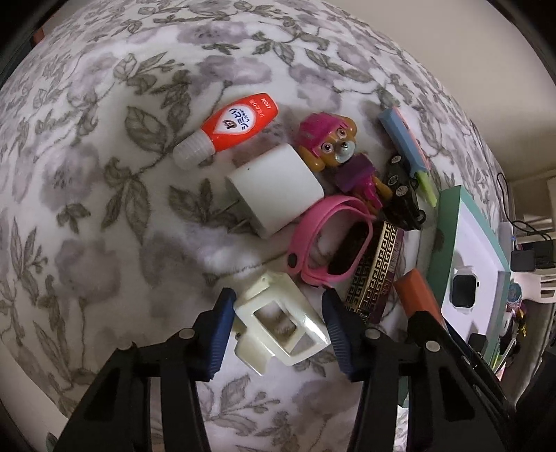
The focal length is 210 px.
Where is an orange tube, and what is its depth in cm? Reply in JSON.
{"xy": [236, 125], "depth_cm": 11.8}
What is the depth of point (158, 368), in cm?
6.2
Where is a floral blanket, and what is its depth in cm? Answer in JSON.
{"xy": [104, 174], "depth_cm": 10.9}
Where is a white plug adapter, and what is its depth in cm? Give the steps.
Location: (274, 187)
Opposite edges: (249, 161), (291, 220)
Apparent size = √((291 - 249)² + (220 - 161)²) = 72 px
True size ≈ 4.1 cm
Distance = focal length · true size / apparent size = 210 · 4.1 / 72 = 12.0 cm
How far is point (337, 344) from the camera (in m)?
0.09
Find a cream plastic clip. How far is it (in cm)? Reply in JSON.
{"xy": [278, 323], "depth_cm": 11.9}
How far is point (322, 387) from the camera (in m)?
0.14
